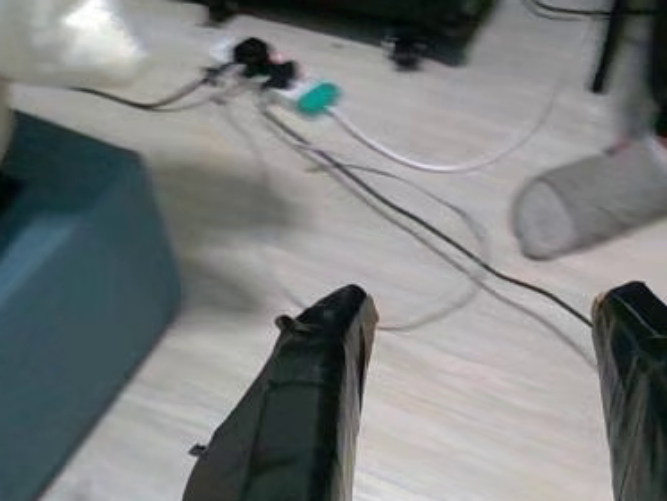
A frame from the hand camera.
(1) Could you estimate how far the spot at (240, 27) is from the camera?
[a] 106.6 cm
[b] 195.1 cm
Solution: a
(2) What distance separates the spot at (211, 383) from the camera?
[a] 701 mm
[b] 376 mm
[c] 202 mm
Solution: a
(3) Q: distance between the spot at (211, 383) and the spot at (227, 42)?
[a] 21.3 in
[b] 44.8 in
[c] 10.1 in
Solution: a
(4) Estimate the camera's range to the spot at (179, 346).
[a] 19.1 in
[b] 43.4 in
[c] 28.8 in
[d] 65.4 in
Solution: c
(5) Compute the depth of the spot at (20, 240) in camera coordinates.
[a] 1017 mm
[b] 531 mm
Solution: b
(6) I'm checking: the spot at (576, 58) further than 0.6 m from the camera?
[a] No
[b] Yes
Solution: b
